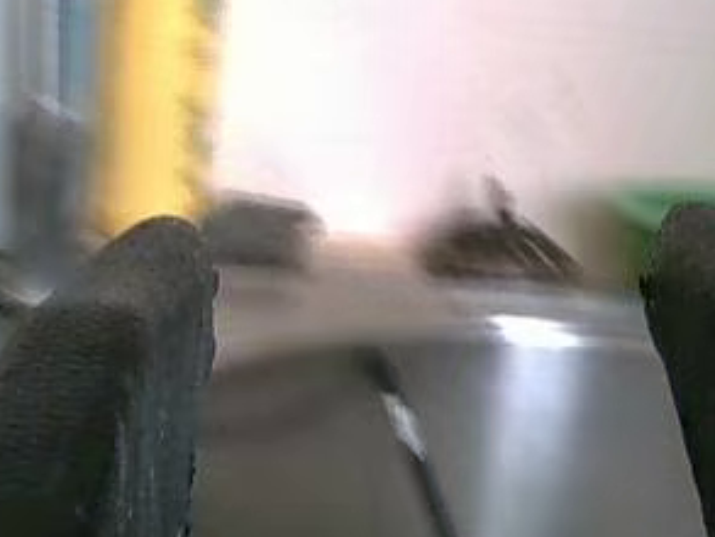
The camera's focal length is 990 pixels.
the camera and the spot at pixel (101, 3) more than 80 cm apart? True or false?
false
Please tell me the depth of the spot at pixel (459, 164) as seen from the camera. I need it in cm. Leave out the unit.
54.5
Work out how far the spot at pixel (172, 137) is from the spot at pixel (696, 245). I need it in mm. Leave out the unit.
389
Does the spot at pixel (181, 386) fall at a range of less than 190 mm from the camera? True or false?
true
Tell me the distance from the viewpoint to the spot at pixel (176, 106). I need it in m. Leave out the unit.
0.458
